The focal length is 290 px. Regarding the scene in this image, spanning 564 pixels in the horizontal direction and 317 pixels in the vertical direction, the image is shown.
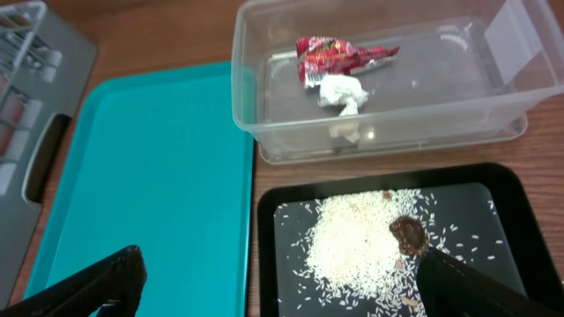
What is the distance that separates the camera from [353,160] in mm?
362

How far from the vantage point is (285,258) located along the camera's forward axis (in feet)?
1.09

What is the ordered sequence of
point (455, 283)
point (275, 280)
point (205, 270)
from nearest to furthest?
point (455, 283) → point (275, 280) → point (205, 270)

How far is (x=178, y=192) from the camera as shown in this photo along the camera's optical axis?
39.6 cm

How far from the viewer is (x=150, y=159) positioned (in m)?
0.43

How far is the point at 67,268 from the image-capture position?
0.39 meters

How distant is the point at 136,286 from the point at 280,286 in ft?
0.85

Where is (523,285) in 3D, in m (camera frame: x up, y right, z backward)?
(-0.126, 0.239, -0.278)

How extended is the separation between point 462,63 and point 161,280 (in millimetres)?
478

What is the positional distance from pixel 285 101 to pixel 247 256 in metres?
0.22

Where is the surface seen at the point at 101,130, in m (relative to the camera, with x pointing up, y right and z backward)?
(0.044, -0.293, -0.468)

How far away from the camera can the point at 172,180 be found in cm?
40.5

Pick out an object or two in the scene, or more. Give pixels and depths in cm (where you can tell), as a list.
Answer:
- black tray (269, 255): 33.1 cm
- big teal serving tray (150, 175): 41.5 cm
- brown scrap (408, 233): 29.5 cm
- clear tub (264, 123)
- red wrapper (339, 57): 38.0 cm

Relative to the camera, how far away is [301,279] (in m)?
0.32

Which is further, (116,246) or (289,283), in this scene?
(116,246)

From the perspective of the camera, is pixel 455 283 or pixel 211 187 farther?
pixel 211 187

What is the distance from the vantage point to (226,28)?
0.50m

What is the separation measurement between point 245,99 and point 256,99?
0.228 feet
